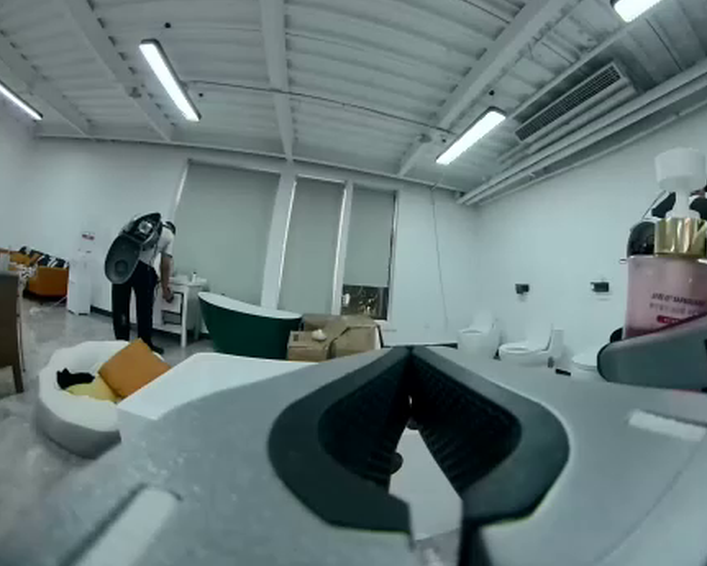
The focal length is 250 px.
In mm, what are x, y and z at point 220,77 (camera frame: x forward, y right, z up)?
(1949, -1500, 1979)

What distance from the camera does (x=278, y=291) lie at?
3.612 m

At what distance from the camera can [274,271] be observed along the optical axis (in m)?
3.603

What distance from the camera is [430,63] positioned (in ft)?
4.918

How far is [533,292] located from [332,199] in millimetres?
3271

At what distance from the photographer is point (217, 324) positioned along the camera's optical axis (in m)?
2.844

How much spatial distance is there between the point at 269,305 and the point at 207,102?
2.745 m

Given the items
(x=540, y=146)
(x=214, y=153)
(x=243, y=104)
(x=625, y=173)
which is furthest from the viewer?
(x=214, y=153)

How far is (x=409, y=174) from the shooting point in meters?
3.583

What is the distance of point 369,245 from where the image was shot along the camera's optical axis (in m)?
3.905

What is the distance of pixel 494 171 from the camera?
3135 mm

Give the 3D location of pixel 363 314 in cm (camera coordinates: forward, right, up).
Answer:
(392.1, 14.5, -48.4)

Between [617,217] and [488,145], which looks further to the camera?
[488,145]

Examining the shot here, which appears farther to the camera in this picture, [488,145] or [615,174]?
[488,145]

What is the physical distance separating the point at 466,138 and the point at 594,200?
161.6 centimetres

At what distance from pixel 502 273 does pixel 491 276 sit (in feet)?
0.905

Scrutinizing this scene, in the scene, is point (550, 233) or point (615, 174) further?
point (550, 233)

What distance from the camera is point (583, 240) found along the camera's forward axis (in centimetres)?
198.6

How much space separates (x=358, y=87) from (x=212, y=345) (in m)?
3.530

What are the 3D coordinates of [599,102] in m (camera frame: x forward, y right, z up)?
(1.120, 2.127, 1.509)

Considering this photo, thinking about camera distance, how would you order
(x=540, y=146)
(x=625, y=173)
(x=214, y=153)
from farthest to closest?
(x=214, y=153), (x=540, y=146), (x=625, y=173)

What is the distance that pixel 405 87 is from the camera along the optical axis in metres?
1.872

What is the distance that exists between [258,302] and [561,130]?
4351mm
